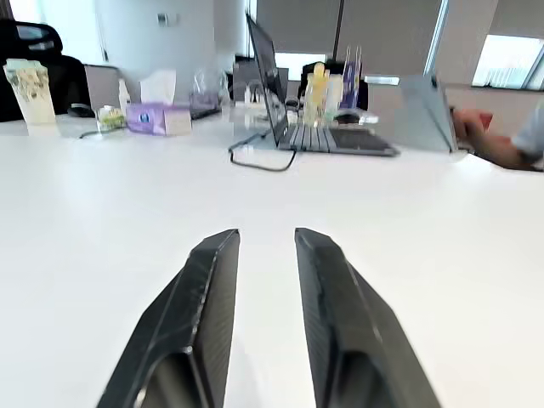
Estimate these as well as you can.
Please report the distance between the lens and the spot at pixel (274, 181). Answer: 15.9 in
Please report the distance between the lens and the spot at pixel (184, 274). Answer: 2.6 in
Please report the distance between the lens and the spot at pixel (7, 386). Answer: 4.7 in
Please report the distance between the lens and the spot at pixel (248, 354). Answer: 5.8 in
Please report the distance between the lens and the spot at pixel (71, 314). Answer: 6.5 in
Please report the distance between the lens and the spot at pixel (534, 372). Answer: 5.8 in
